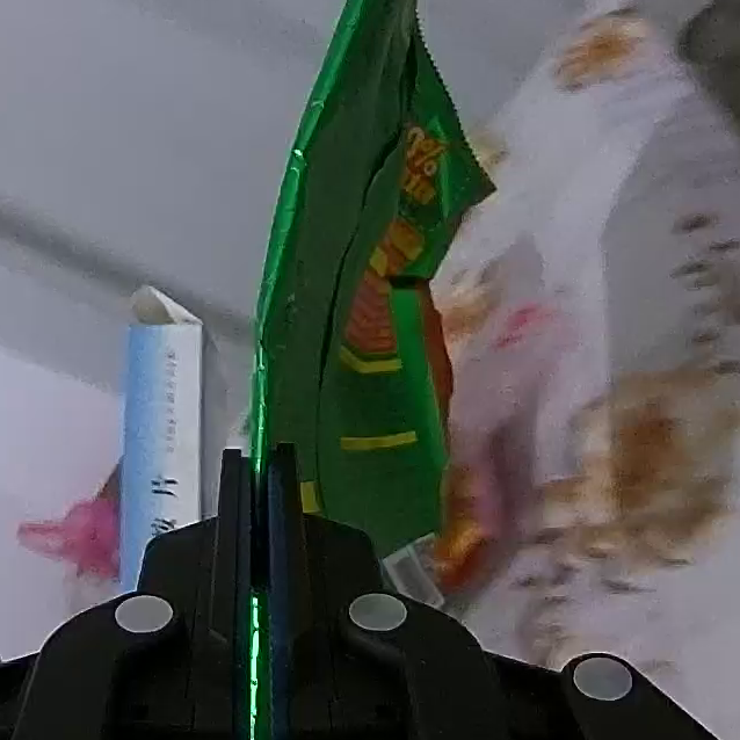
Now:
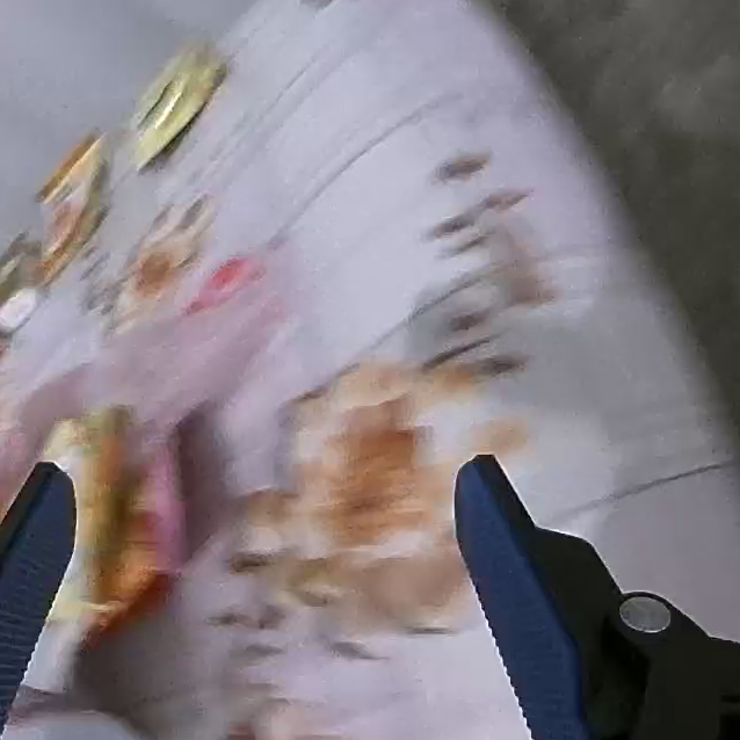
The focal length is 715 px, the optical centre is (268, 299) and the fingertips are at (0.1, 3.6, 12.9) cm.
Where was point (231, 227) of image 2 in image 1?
[522, 281]
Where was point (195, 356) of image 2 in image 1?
[502, 381]
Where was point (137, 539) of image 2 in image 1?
[464, 515]
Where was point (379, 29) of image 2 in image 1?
[622, 111]
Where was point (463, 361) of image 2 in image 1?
[700, 367]
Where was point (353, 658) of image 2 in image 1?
[625, 593]
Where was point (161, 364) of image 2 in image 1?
[477, 388]
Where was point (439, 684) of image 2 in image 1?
[684, 603]
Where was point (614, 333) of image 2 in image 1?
out of view
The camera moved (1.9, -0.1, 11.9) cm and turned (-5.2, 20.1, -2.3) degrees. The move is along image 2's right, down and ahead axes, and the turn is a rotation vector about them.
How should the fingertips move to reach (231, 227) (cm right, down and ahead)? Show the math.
Match in image 1: (522, 281)
Lens distortion: too large to triangulate
Depth by eye: about 34.3 cm
Right of the camera = (x - centre x) * depth / focal length = (231 - 268) * 34.3 / 715 = -1.8 cm
Down from the camera = (y - centre y) * depth / focal length = (227 - 299) * 34.3 / 715 = -3.5 cm
Offset = (right, down, depth) - fingertips = (-1.8, -3.5, 34.3) - (0.1, 3.6, 12.9) = (-1.9, -7.1, 21.4) cm
If I closed now, would that point be between the fingertips? no
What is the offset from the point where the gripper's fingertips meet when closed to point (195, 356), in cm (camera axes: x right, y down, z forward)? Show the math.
Match in image 1: (502, 381)
Lens distortion: too large to triangulate
Depth by eye: about 32.2 cm
Right of the camera = (x - centre x) * depth / focal length = (195 - 268) * 32.2 / 715 = -3.3 cm
Down from the camera = (y - centre y) * depth / focal length = (356 - 299) * 32.2 / 715 = 2.6 cm
Offset = (right, down, depth) - fingertips = (-3.3, 2.6, 32.2) - (0.1, 3.6, 12.9) = (-3.4, -1.0, 19.3) cm
If I closed now, would that point be between the fingertips? no
